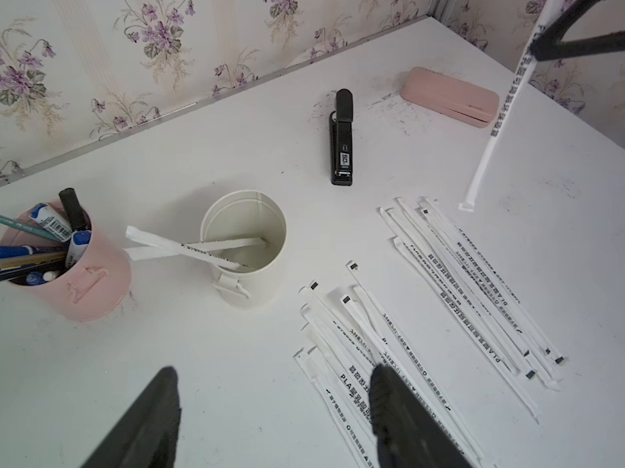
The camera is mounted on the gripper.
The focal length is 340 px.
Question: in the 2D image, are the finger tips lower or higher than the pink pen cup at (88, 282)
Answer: lower

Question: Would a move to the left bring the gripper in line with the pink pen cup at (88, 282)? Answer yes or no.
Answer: yes

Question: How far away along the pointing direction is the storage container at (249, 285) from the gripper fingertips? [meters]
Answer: 0.211 meters

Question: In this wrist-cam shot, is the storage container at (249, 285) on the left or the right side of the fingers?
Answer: left

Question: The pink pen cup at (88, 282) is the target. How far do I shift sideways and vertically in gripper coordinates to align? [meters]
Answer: left 0.204 meters / down 0.150 meters

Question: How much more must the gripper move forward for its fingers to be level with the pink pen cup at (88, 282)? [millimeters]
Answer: 214 millimeters

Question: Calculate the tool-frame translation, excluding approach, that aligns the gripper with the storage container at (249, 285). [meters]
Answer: left 0.034 meters / down 0.151 meters

